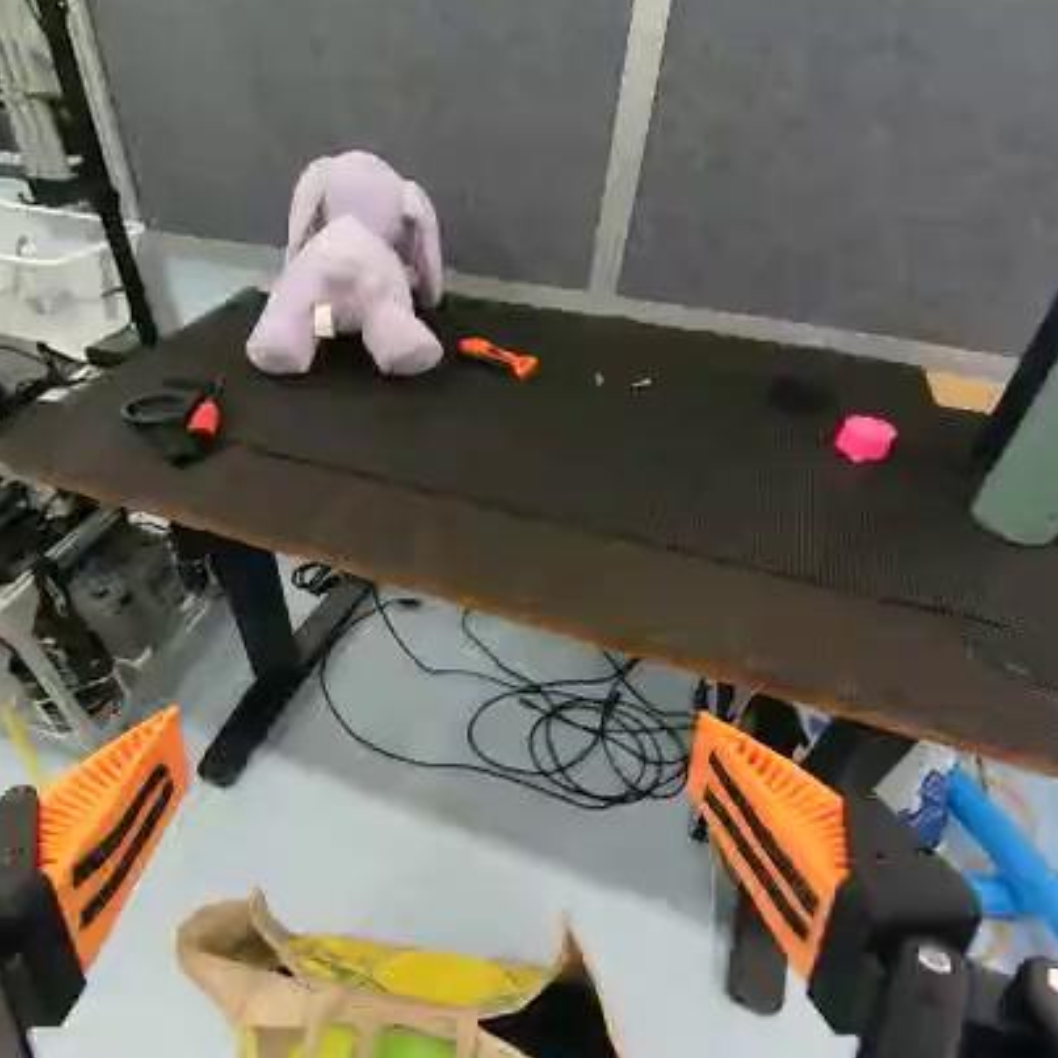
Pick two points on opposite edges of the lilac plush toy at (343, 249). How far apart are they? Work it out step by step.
Actual size ≈ 20.8 cm
Edge pixels: (343, 153), (343, 334)
Apparent size = 334 − 153 = 181 px
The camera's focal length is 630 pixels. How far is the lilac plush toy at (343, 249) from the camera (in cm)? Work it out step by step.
Depth = focal length × actual size ÷ apparent size = 630 × 20.8 ÷ 181 = 72.4 cm
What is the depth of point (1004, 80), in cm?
64.6
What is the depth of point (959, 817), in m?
0.99
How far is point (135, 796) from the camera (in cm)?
14.7
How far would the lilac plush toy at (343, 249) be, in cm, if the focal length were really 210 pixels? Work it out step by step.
Depth = focal length × actual size ÷ apparent size = 210 × 20.8 ÷ 181 = 24.1 cm
